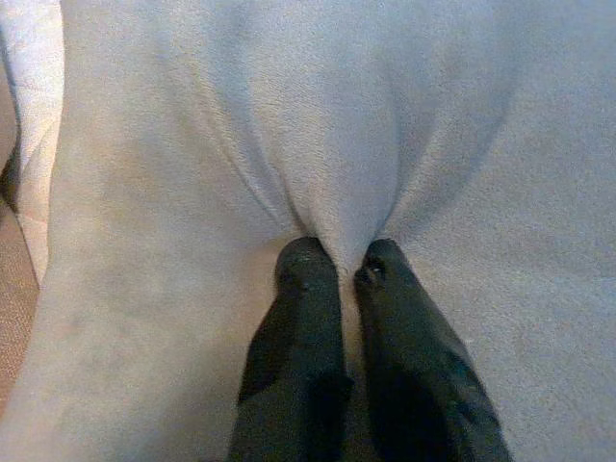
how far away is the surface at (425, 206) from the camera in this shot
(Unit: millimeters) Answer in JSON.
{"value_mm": 96}
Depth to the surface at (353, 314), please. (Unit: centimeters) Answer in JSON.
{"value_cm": 7.9}
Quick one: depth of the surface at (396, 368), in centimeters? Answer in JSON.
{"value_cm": 6.2}
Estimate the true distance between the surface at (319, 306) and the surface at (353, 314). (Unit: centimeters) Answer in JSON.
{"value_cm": 1.1}
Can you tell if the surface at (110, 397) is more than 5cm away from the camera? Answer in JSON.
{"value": true}
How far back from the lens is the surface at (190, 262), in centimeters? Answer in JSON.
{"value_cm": 10.1}
